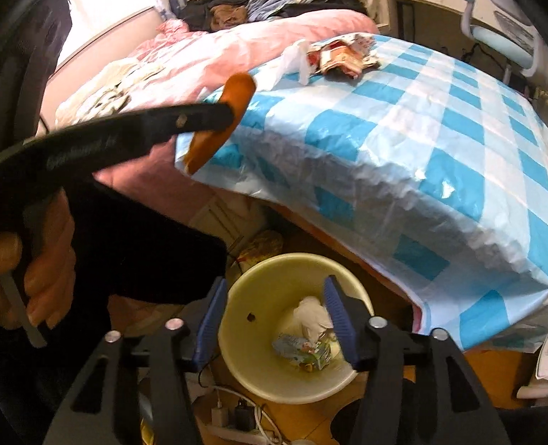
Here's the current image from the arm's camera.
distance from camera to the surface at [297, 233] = 0.603 metres.
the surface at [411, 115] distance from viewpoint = 0.174 metres.
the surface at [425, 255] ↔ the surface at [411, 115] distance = 0.142 metres.
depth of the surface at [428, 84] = 0.209 metres.
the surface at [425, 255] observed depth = 0.170 metres.
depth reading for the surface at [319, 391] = 0.219 metres.
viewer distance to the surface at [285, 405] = 0.376 metres.
